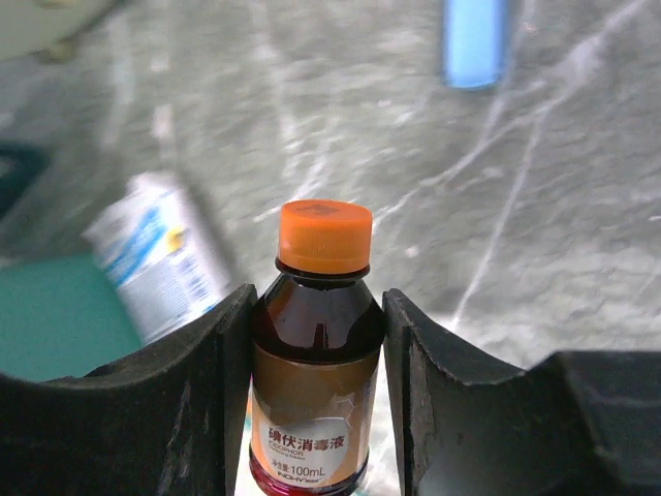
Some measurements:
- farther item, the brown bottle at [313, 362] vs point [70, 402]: the brown bottle at [313, 362]
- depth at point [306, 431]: 12.5 cm
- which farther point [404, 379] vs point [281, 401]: point [281, 401]
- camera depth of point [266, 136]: 23.1 cm
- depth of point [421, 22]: 18.6 cm
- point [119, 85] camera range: 27.0 cm
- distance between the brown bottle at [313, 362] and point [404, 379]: 3.2 cm
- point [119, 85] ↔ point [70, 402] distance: 28.3 cm
